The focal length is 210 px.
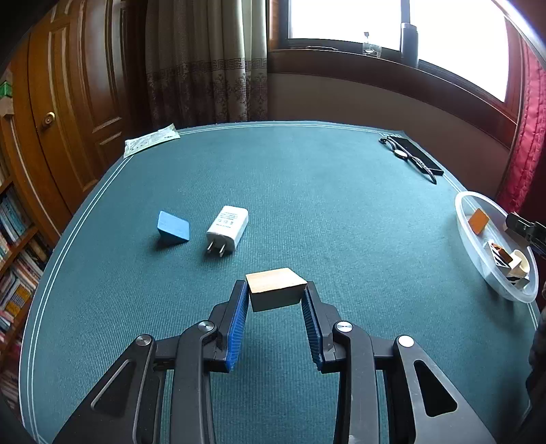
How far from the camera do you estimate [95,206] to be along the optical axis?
0.258 m

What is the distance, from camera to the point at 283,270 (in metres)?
0.134

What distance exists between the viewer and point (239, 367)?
0.130 metres

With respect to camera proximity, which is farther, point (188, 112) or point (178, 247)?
point (188, 112)

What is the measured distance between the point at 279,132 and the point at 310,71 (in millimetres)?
470

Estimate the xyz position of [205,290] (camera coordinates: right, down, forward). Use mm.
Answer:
(-60, 52, 174)

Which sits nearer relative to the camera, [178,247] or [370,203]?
[178,247]

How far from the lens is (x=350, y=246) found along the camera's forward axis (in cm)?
21.0

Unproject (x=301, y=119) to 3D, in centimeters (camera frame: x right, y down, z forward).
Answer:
(11.9, -47.4, 79.0)

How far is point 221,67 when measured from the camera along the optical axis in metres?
0.652

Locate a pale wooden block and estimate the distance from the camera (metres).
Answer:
(275, 289), 0.115 metres

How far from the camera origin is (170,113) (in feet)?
2.636

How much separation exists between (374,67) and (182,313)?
2.756 ft

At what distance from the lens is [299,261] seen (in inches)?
7.78

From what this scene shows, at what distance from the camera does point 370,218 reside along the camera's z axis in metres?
0.241

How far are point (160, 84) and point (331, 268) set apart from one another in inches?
41.91

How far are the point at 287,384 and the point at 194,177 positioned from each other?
29.3cm

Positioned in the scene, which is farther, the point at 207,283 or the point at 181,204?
the point at 181,204
